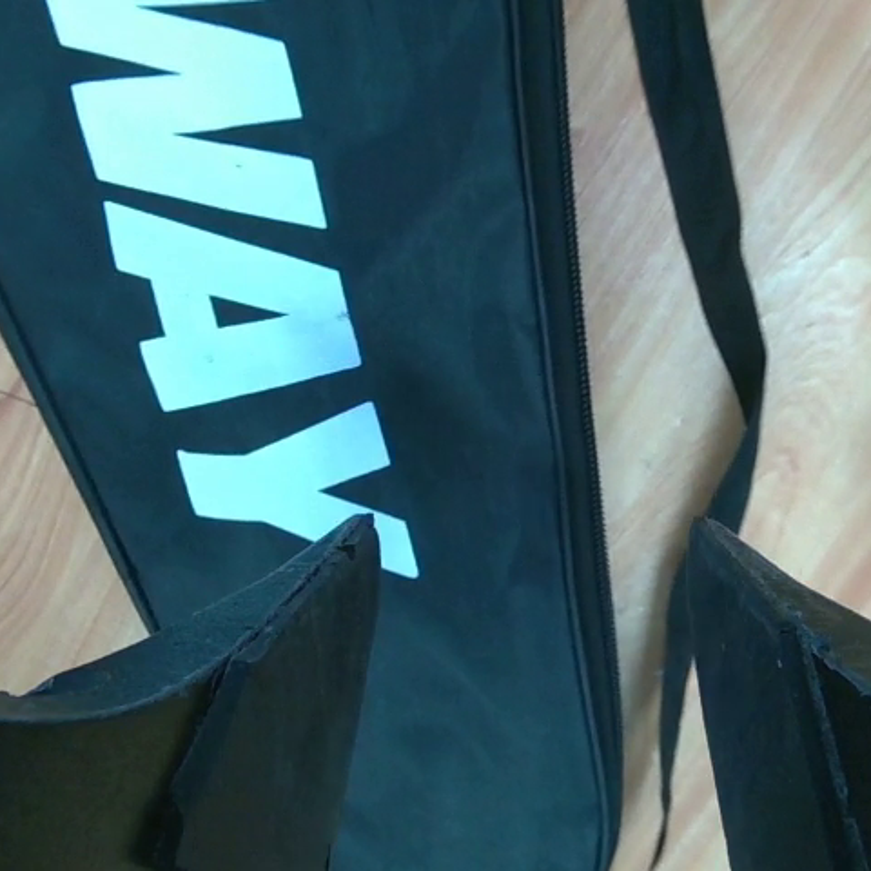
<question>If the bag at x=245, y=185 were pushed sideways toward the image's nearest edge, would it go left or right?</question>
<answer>Left.</answer>
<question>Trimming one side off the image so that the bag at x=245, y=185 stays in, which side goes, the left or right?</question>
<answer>Right.</answer>
